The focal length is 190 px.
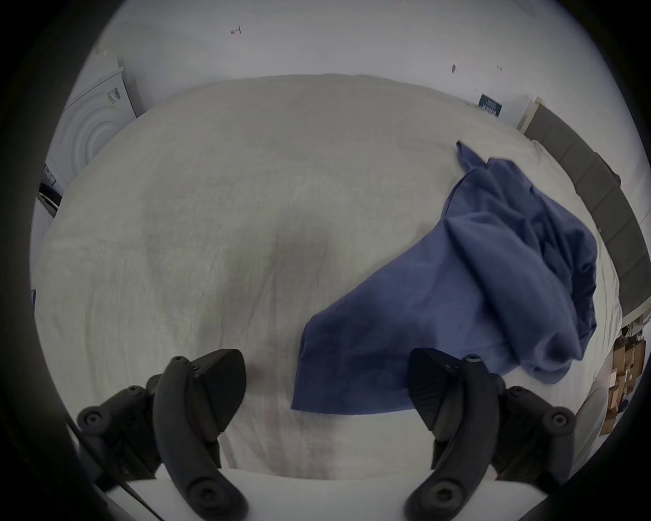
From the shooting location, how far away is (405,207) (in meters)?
0.16

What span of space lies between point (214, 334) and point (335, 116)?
1.038 ft

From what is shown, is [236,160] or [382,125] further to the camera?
[382,125]

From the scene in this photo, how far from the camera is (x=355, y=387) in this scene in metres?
0.10

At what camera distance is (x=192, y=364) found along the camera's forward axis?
2.53 inches

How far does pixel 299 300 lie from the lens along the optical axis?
120mm

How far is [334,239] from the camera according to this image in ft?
0.47

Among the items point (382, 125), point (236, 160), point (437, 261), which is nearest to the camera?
point (437, 261)

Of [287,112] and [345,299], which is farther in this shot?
[287,112]

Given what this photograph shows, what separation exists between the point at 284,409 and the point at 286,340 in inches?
1.69

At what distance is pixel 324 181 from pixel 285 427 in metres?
0.19

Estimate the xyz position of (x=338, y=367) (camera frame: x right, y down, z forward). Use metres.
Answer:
(0.007, 0.061, 0.101)

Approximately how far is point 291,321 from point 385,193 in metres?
0.14

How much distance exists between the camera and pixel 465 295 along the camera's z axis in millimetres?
122

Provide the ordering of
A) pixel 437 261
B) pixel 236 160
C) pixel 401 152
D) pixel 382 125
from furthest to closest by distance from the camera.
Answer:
pixel 382 125
pixel 401 152
pixel 236 160
pixel 437 261

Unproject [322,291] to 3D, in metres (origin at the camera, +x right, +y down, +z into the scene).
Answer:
(-0.002, 0.020, 0.123)

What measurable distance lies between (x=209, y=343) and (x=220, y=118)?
1.174ft

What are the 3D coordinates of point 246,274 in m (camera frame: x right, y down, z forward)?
(-0.054, 0.010, 0.125)

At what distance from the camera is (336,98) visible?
0.30m

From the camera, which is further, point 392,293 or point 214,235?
point 214,235

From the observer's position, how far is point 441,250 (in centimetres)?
13.3

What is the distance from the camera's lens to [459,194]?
16.8 cm

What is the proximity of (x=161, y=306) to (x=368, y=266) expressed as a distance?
6.17 inches
